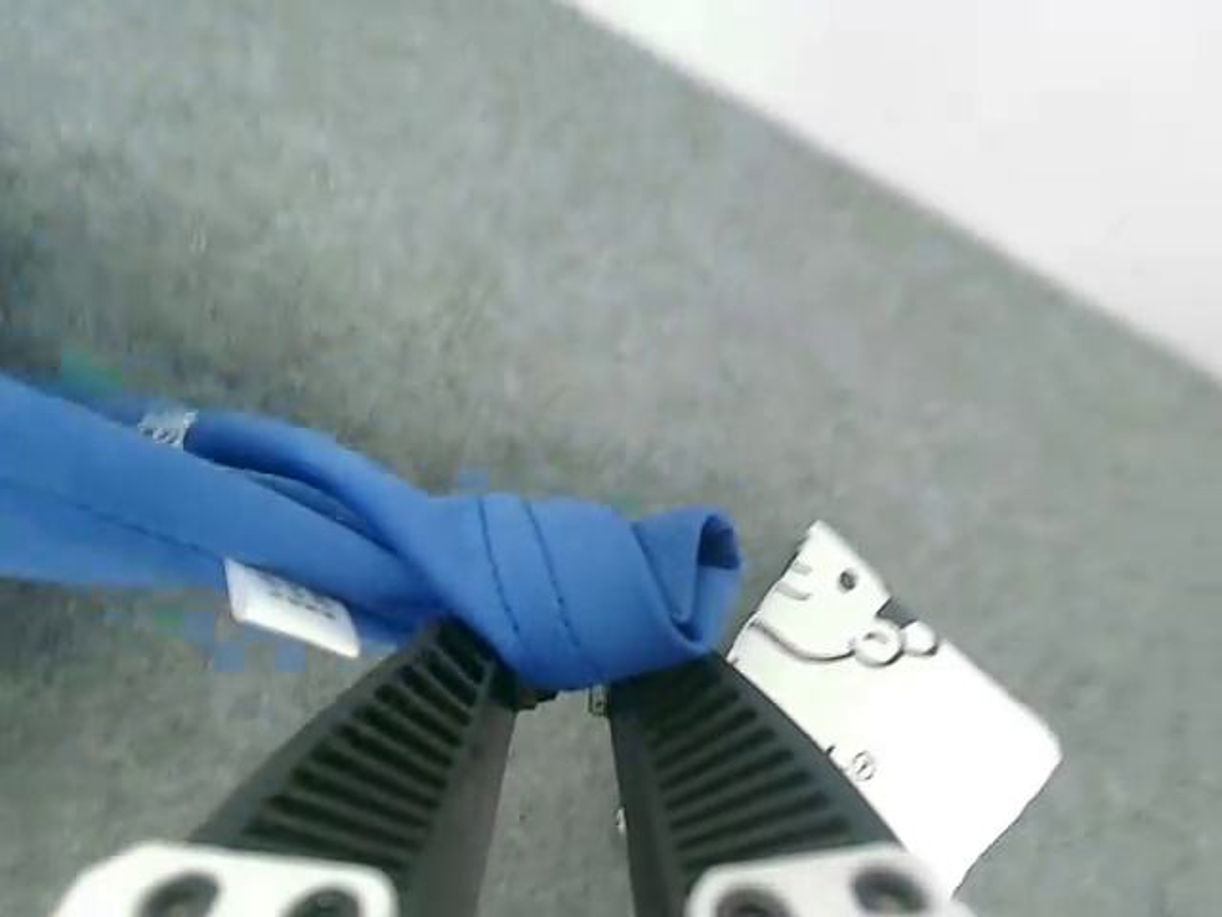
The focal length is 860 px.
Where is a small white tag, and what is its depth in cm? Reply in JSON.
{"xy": [940, 749], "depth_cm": 38.8}
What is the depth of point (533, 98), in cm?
44.8
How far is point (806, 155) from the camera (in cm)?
51.2
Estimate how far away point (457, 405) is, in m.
0.38
